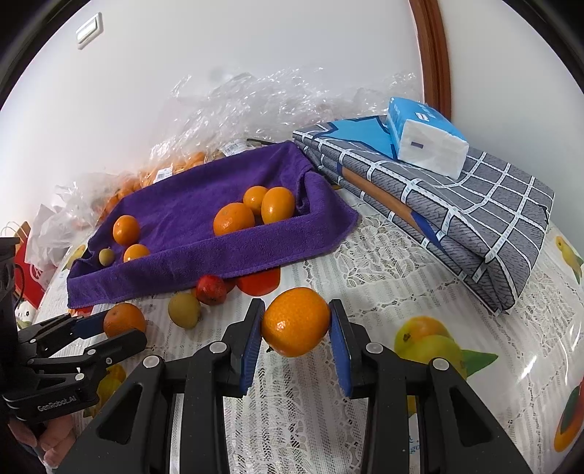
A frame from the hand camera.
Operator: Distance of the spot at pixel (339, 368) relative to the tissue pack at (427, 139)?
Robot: 24.3 cm
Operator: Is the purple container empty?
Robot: No, there are round orange fruits in it.
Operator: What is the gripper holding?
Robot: It is holding a round orange fruit between its two black fingers.
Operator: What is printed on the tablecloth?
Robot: Colourful fruit and green leaves
